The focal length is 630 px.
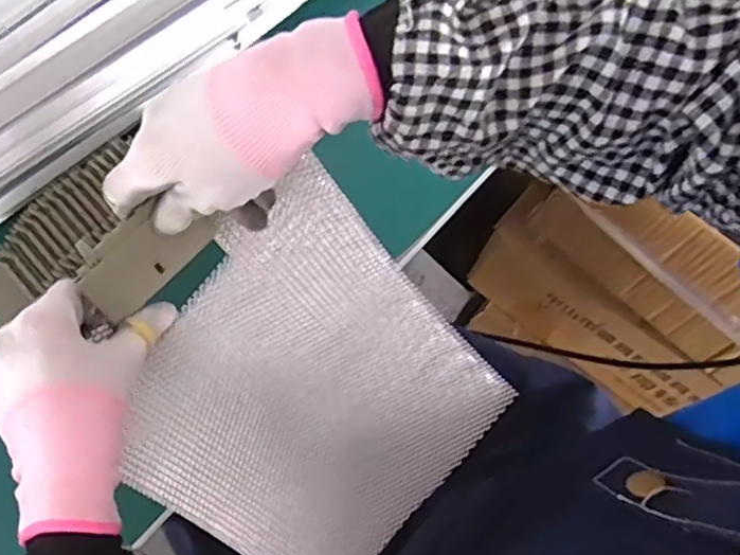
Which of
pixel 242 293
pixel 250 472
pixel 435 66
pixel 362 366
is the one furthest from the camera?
pixel 362 366

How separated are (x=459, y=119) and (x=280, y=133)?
80 mm

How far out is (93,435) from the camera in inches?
11.74

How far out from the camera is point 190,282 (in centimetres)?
39.4

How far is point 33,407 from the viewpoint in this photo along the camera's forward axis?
11.23 inches

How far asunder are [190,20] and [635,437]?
428mm

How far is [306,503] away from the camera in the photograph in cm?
50.3

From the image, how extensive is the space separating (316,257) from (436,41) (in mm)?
204

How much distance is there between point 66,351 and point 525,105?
0.826ft

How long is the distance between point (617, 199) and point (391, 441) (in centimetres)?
27.3

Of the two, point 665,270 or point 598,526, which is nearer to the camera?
point 598,526

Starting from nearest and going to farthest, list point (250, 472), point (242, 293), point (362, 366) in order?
point (242, 293)
point (250, 472)
point (362, 366)

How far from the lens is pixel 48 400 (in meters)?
0.29

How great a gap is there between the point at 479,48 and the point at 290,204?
0.17 metres

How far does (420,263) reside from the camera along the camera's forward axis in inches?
44.87

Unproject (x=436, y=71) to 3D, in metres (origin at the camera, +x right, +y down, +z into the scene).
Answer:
(0.025, -0.084, 0.281)

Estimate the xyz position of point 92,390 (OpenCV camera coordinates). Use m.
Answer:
(-0.145, 0.059, 0.307)

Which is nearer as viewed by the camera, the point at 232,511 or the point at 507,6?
the point at 507,6

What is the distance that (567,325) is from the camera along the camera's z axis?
0.91m

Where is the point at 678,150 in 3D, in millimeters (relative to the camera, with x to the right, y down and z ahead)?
(139, -56, 331)

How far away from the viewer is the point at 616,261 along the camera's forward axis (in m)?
0.73

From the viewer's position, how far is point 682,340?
2.397ft

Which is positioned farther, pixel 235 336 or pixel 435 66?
pixel 235 336
